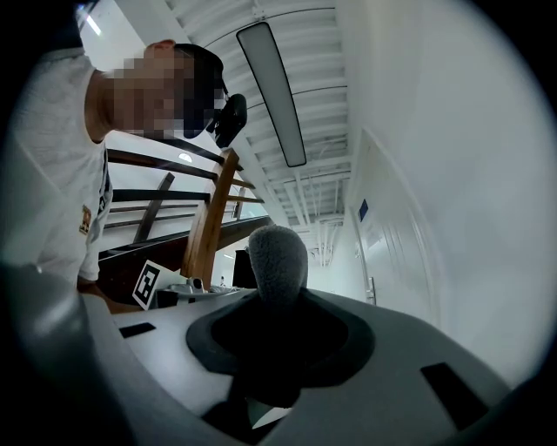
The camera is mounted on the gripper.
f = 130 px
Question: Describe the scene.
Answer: A wide fisheye view shows a white room with a long ceiling light and a white door on the right. A person in a white shirt and dark cap leans in on the left, near a wooden post and dark rails. In the middle, a fuzzy grey rounded object stands up between the pale gripper parts.

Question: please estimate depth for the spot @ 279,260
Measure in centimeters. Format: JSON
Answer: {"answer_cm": 9.1}

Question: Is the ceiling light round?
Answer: No, the ceiling light is a long rectangle.

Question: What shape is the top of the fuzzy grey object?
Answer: Rounded, like a dome.

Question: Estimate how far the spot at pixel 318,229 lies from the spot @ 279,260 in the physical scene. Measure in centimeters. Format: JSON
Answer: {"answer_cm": 278.3}

